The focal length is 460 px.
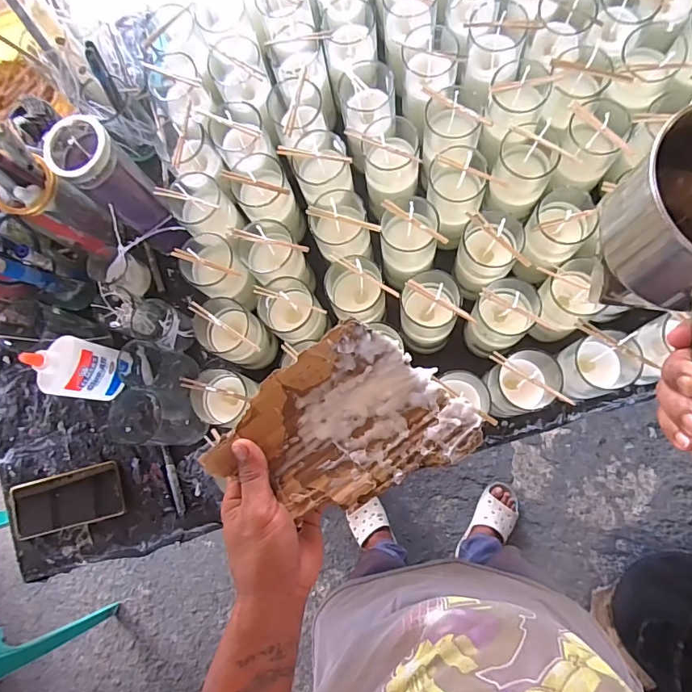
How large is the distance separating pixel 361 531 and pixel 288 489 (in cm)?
90.8

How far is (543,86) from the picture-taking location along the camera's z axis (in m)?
0.56

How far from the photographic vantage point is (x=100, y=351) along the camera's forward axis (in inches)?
23.72

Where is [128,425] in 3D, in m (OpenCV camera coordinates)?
(-0.315, 0.120, 0.660)

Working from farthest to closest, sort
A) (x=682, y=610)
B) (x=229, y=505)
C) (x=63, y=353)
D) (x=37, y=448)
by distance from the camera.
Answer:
(x=682, y=610), (x=37, y=448), (x=63, y=353), (x=229, y=505)

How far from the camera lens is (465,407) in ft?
1.11

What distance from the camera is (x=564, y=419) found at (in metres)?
0.58

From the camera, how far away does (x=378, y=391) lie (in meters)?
0.36

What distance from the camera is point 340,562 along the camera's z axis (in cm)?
119.9

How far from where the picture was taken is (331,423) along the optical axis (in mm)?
358

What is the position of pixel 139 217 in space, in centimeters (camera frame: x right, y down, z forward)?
(-27.0, -16.4, 62.2)

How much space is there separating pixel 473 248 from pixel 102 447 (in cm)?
57.2

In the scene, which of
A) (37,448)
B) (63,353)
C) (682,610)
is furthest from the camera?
(682,610)

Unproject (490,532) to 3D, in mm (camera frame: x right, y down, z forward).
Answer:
(364, 474, 1105)

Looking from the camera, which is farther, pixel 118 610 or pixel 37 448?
pixel 118 610

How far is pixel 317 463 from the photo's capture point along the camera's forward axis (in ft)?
1.17

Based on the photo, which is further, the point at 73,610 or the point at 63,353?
the point at 73,610

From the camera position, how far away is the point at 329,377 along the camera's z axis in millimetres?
357

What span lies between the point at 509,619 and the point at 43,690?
147.5 centimetres

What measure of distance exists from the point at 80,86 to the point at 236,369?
0.44m

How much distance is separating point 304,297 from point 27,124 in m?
0.48

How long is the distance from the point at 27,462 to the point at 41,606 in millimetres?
893

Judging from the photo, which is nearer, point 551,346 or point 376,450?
point 376,450
